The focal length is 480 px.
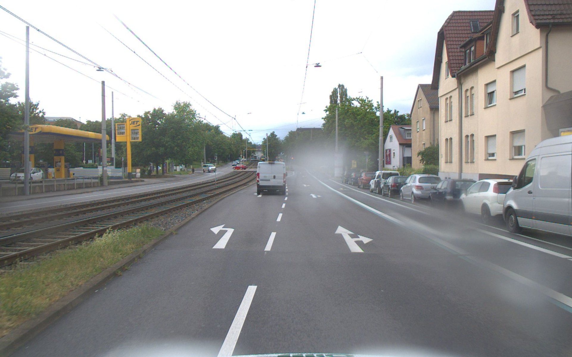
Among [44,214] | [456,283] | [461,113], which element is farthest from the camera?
[461,113]

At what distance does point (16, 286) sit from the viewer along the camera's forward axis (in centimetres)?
565

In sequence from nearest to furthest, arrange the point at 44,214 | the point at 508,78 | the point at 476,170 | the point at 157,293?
the point at 157,293 < the point at 44,214 < the point at 508,78 < the point at 476,170

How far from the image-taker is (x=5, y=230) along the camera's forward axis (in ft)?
45.0

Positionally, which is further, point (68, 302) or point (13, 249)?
point (13, 249)

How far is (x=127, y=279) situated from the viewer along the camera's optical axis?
7028 millimetres

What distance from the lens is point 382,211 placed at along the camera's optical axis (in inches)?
789

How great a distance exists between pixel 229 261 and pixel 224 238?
2.83 m

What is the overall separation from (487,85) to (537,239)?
21.3 metres

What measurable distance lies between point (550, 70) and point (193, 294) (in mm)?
22595

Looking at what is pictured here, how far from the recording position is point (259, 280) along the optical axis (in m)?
7.04

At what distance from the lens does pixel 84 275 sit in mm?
6652

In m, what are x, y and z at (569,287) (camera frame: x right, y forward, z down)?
(3.95, 6.83, 1.52)

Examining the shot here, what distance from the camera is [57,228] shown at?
13.2m

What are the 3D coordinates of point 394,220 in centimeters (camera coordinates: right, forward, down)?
(356, 1654, 147)

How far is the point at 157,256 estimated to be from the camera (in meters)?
8.82

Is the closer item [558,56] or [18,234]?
[18,234]

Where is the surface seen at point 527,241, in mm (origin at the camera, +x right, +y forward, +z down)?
(5820, 11833, 1537)

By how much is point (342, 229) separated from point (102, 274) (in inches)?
311

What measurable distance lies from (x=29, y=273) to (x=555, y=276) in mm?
7939

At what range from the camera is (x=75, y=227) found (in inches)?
551

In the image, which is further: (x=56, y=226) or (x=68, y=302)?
(x=56, y=226)

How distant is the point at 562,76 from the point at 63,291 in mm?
24099
